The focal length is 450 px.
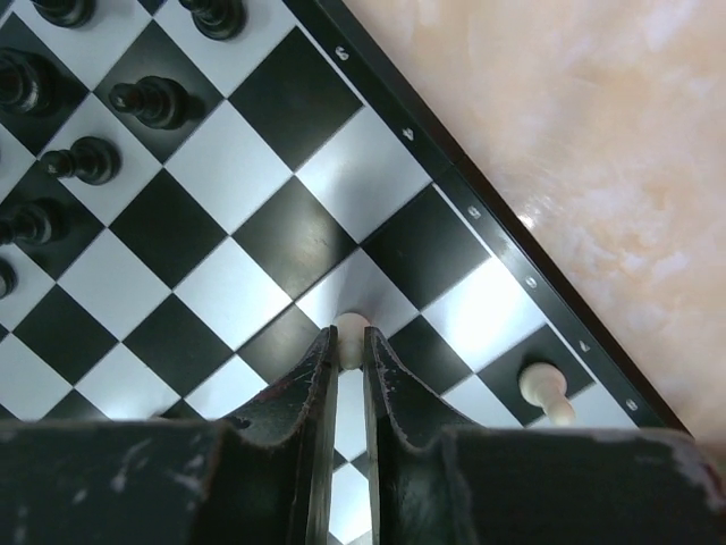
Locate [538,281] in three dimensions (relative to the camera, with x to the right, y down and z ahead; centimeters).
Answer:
(6.0, 0.2, 15.2)

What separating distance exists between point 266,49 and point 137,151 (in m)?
0.054

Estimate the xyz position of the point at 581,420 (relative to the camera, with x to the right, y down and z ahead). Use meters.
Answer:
(0.083, 0.055, 0.167)

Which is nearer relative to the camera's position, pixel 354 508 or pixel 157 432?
pixel 157 432

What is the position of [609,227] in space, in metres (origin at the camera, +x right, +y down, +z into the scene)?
(0.090, -0.018, 0.161)

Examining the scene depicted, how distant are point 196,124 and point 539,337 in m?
0.138

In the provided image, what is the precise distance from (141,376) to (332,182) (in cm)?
10.8

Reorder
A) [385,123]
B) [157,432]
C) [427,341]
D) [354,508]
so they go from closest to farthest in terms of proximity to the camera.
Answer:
[157,432] < [385,123] < [427,341] < [354,508]

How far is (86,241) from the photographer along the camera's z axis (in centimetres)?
15.8

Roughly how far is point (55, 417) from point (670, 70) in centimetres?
26.4

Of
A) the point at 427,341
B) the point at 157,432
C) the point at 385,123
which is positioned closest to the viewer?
the point at 157,432

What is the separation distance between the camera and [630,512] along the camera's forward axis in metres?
0.030

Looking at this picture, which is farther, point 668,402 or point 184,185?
point 668,402

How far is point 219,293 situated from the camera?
0.527 ft

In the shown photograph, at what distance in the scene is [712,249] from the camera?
161 millimetres

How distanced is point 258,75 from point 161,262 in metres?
0.073

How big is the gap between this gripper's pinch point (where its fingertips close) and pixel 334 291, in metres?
0.018

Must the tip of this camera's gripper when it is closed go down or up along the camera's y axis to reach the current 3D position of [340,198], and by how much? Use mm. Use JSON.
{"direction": "up", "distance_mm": 46}

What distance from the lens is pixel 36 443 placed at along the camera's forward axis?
33 millimetres

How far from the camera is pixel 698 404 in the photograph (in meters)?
0.180

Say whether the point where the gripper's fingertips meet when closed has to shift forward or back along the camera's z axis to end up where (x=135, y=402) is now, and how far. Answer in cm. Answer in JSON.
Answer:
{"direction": "forward", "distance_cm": 2.8}

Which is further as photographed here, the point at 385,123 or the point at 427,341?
the point at 427,341

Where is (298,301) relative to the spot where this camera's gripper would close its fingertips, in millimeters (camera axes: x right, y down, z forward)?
(-19, -11, 11)

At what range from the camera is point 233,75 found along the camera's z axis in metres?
0.138

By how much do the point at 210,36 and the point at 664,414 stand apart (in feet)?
0.668

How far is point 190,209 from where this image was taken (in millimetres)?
152

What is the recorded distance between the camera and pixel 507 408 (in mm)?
168
